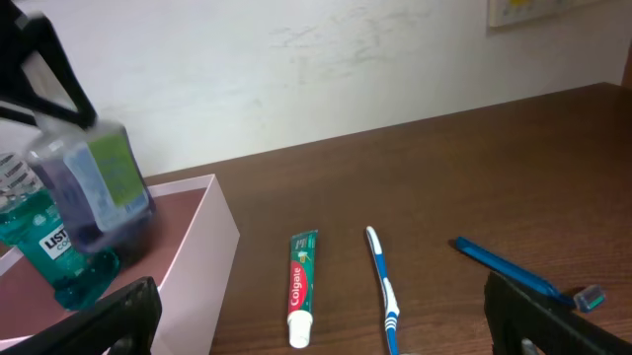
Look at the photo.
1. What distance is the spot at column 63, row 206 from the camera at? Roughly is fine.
9 in
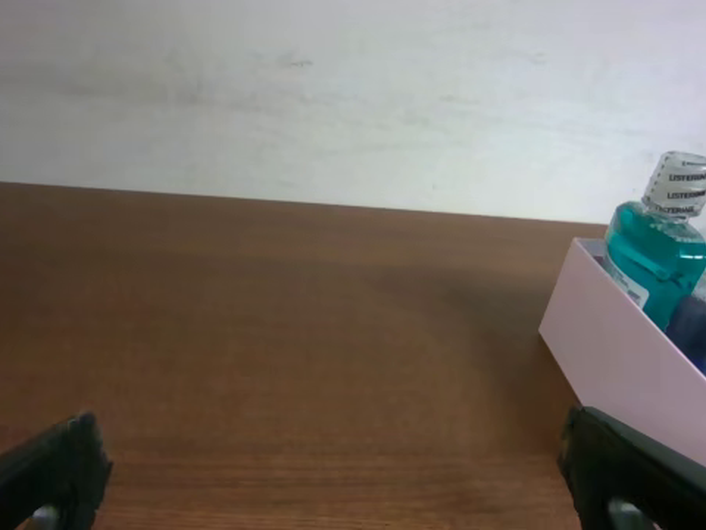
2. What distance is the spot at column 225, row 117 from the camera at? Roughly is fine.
23 in
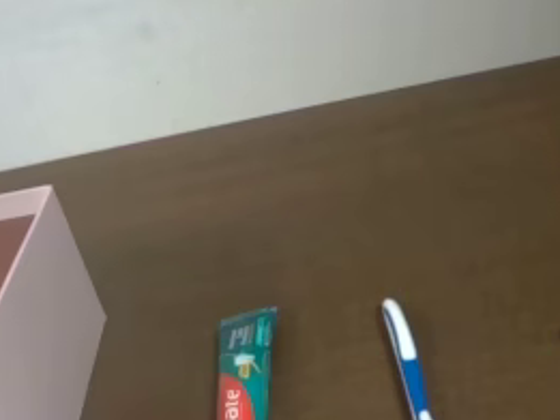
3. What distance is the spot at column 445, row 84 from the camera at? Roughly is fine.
24 in
